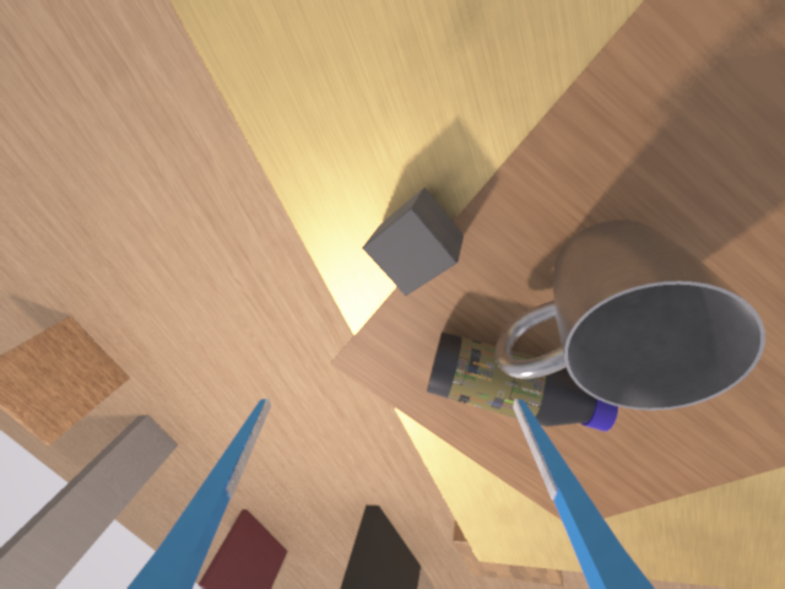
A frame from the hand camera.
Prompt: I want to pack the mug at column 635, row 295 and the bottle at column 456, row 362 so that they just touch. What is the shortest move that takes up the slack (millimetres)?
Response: 17

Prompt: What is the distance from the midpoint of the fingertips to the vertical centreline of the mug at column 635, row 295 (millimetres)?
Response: 107

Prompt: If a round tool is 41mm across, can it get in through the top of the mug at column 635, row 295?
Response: yes

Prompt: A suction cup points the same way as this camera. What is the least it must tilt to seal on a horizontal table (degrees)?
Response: 36

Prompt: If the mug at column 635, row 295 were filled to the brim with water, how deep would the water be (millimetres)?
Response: 75

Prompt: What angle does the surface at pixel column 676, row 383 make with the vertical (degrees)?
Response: 0

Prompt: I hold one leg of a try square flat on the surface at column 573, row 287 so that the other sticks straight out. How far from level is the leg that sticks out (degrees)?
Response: 1

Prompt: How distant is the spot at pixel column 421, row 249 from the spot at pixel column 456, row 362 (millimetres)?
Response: 86

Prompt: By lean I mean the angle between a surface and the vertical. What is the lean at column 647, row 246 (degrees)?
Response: 2

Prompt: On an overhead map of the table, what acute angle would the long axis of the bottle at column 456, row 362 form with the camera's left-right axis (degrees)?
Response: 7

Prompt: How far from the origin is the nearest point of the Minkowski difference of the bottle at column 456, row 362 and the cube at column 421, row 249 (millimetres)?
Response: 47

